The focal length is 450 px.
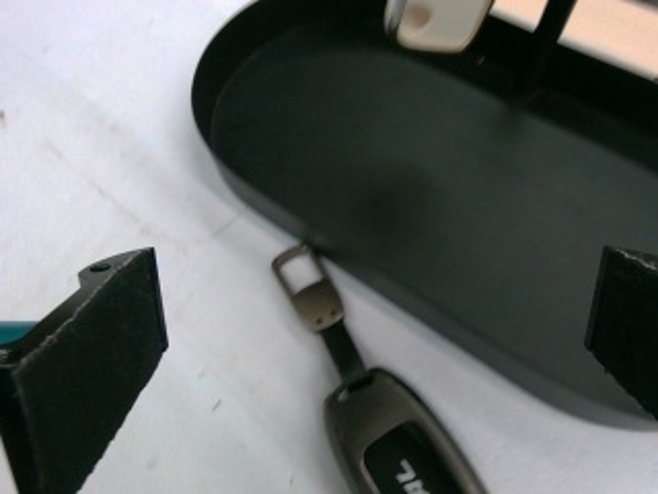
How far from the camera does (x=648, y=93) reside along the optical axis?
0.213 meters

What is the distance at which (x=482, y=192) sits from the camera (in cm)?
22.1

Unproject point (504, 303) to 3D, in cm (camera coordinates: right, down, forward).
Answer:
(7.7, 2.5, 19.7)

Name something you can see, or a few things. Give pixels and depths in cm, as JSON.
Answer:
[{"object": "black tray", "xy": [467, 194], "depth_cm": 22.1}, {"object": "car key fob", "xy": [399, 441], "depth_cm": 16.2}]

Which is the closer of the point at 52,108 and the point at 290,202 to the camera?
the point at 290,202

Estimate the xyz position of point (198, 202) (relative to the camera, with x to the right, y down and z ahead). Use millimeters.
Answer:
(-67, -23, 229)

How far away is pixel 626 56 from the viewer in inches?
11.08

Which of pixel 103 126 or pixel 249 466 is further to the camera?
pixel 103 126

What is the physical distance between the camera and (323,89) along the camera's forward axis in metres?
0.257

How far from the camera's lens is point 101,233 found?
0.736ft

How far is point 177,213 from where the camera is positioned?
8.96 inches

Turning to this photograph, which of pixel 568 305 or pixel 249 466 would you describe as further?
pixel 568 305

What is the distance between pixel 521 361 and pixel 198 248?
15.0 centimetres

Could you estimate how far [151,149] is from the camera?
9.71 inches

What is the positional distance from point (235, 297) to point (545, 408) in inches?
5.46

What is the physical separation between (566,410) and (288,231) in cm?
13.8

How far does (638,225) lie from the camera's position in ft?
0.686

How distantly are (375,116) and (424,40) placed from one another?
61 mm
